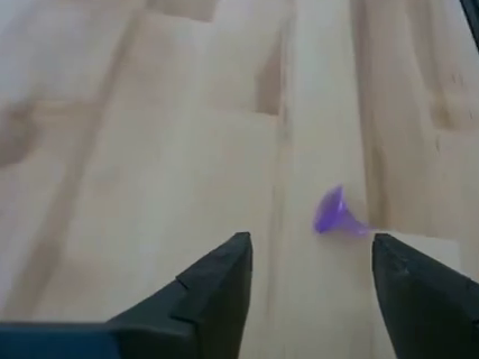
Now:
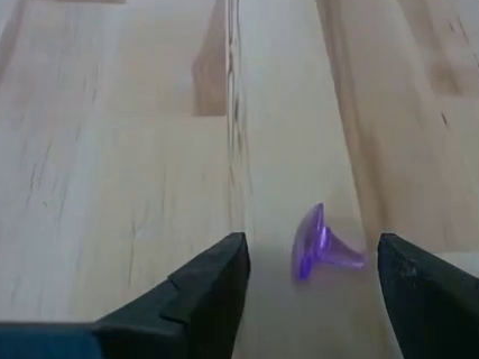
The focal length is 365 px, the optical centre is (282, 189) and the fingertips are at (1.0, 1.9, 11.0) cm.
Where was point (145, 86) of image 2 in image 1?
[221, 86]
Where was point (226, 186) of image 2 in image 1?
[274, 167]
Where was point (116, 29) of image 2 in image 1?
[204, 43]
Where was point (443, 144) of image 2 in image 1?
[434, 163]
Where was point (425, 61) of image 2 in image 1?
[429, 101]
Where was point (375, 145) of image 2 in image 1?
[382, 156]
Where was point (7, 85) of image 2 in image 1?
[125, 73]
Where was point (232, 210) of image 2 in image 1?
[276, 185]
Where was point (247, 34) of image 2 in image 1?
[300, 59]
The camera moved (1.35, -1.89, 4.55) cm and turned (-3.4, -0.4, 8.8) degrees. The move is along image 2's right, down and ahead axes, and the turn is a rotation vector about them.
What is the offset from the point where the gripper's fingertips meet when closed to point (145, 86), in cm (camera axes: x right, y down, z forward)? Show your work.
Match in image 1: (221, 86)
Lens distortion: small
Without the rotation = (221, 86) rotated by (3.4, 0.4, -8.8) degrees = (206, 73)
Shift in x = 206 − 145 = 61 px
Pixels from centre = 206 − 282 = -76 px
Depth = (focal length × move right − pixels from centre × move ahead) ÷ shift = (365 × 1.35 − (-76) × 4.55) ÷ 61 = (492.75 − (-345.8)) ÷ 61 = 838.55 ÷ 61 = 13.7 cm
Right of the camera = (x − centre x) × depth ÷ focal length = (145 − 282) × 13.7 ÷ 365 = -5.1 cm
Down from the camera = (y − centre y) × depth ÷ focal length = (86 − 189) × 13.7 ÷ 365 = -3.9 cm
Offset = (right, down, depth) − fingertips = (-5.1, -3.9, 13.7) − (1.0, 1.9, 11.0) = (-6.1, -5.8, 2.7) cm
Between the fingers? no
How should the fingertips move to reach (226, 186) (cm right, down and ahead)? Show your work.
Match in image 1: (274, 167)
Lens distortion: small
Without the rotation = (274, 167) rotated by (3.4, 0.4, -8.8) degrees = (272, 147)
Shift in x = 272 − 226 = 46 px
Pixels from centre = 272 − 282 = -10 px
Depth = (focal length × move right − pixels from centre × move ahead) ÷ shift = (365 × 1.35 − (-10) × 4.55) ÷ 46 = (492.75 − (-45.5)) ÷ 46 = 538.25 ÷ 46 = 11.7 cm
Right of the camera = (x − centre x) × depth ÷ focal length = (226 − 282) × 11.7 ÷ 365 = -1.8 cm
Down from the camera = (y − centre y) × depth ÷ focal length = (186 − 189) × 11.7 ÷ 365 = -0.1 cm
Offset = (right, down, depth) − fingertips = (-1.8, -0.1, 11.7) − (1.0, 1.9, 11.0) = (-2.8, -2.0, 0.7) cm
Between the fingers? maybe
